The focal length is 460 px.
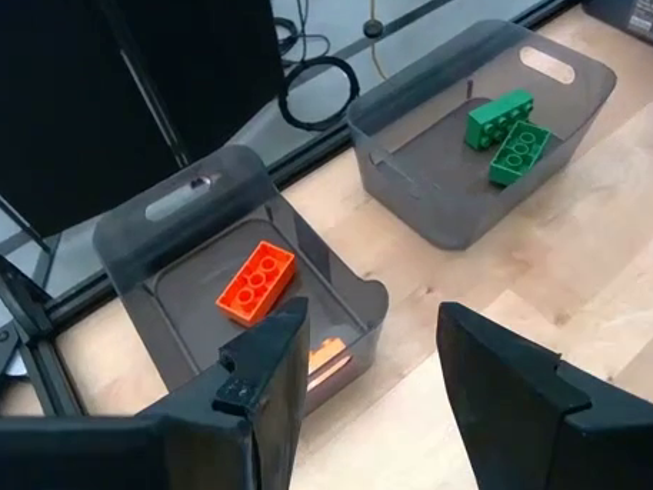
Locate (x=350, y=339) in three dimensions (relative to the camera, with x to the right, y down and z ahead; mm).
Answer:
(18, 71, 348)

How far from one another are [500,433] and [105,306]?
382 millimetres

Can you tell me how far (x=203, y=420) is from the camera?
5.8 centimetres

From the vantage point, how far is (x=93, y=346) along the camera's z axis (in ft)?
1.218

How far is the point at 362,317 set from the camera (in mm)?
344

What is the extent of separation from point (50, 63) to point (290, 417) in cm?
135.3

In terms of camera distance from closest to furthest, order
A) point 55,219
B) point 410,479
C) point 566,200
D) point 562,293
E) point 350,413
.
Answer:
1. point 410,479
2. point 350,413
3. point 562,293
4. point 566,200
5. point 55,219

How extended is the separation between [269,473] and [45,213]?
161.2 cm

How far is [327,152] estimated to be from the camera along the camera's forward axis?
447 millimetres

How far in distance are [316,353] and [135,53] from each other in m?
1.168

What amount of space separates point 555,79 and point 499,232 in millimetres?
152

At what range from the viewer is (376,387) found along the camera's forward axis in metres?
0.327

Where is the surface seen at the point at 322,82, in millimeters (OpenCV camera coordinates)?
(-15, -616, 1755)

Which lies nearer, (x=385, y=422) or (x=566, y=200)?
(x=385, y=422)

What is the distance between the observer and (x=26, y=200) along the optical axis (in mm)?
1373

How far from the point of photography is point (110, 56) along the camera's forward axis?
1.201 metres

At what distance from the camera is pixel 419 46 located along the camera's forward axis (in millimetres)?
1863

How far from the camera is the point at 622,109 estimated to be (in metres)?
0.451

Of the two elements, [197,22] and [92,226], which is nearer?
[197,22]

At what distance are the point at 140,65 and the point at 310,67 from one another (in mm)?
650

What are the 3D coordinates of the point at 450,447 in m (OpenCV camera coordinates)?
(0.082, 0.133, 0.300)

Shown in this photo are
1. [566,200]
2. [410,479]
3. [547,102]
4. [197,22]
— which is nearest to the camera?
[410,479]

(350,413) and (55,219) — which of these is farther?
(55,219)
